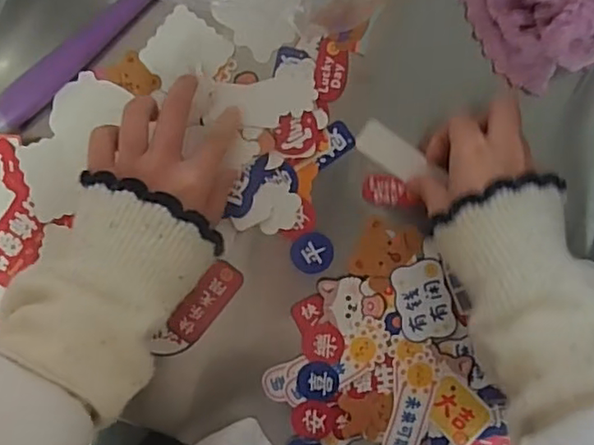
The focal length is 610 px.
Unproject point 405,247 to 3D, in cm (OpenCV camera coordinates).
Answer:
(7.5, 1.7, 42.2)

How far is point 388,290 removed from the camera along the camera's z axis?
0.42 m

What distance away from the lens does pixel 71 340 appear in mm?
286

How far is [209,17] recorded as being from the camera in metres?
0.41

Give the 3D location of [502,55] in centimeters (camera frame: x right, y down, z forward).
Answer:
(13.8, -11.2, 40.9)

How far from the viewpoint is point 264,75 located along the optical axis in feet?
1.35

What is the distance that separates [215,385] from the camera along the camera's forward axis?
0.57m

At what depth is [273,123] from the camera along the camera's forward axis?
0.41 m

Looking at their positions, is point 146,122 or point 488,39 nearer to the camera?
point 146,122

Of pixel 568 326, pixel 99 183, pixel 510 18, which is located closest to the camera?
pixel 568 326

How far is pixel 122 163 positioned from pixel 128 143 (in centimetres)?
1.2

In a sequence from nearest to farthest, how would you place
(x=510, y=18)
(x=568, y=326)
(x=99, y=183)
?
1. (x=568, y=326)
2. (x=99, y=183)
3. (x=510, y=18)

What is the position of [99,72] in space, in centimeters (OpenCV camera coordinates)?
(-13.3, -10.1, 40.6)

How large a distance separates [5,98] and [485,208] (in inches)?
12.40

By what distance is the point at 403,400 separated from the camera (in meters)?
0.42

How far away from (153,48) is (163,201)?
13.2 centimetres

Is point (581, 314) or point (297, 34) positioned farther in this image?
point (297, 34)

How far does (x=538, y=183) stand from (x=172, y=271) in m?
0.21

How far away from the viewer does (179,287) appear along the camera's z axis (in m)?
0.34

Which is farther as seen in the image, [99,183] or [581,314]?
[99,183]

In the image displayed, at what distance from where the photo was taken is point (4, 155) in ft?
1.31

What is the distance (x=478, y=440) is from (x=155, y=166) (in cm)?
29.2

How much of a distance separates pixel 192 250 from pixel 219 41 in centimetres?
15.3
